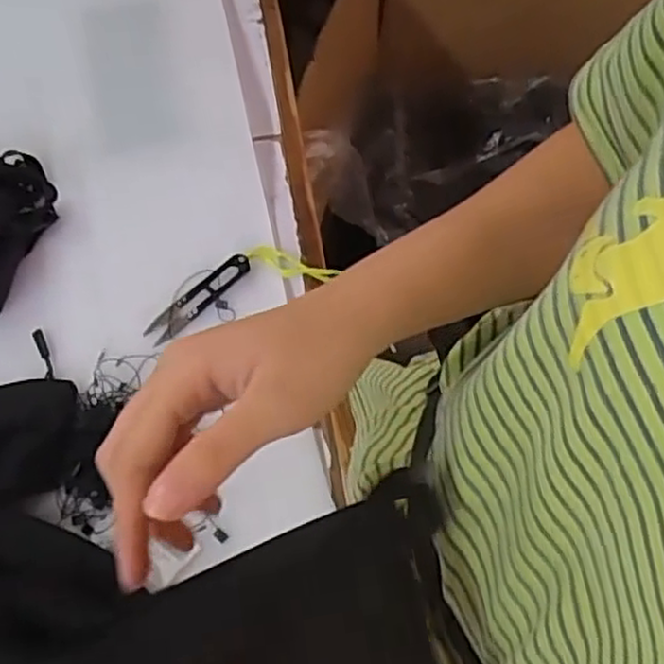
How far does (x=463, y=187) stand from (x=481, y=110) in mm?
183

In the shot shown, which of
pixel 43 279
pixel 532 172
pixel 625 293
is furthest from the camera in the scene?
pixel 43 279

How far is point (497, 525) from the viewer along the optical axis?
0.986 ft

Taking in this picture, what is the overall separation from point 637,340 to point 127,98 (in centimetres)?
59.9

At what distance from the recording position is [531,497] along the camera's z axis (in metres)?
0.282

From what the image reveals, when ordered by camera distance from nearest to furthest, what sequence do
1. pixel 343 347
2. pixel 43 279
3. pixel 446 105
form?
pixel 343 347 → pixel 43 279 → pixel 446 105

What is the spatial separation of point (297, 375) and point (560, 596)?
0.422ft

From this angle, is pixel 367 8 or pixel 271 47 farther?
pixel 367 8

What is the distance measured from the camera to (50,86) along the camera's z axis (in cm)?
68.9

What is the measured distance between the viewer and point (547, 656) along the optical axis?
0.275 m

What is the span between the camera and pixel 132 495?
0.269 metres

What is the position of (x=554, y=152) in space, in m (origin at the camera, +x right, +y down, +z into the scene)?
(0.116, -0.092, 0.385)

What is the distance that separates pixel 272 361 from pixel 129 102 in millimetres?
513

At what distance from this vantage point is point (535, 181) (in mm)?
364

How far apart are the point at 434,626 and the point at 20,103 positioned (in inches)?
23.47

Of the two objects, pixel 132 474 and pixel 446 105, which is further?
pixel 446 105

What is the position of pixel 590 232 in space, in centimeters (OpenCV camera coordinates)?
(8.9, -3.4, 25.3)

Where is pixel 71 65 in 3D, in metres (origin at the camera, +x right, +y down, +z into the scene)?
(-0.243, -0.247, 0.692)

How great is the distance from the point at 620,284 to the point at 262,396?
12.7 cm

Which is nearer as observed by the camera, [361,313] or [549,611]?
[549,611]

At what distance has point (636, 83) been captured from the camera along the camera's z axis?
12.95 inches

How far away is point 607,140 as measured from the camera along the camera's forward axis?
0.355 meters

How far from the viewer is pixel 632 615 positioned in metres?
0.227
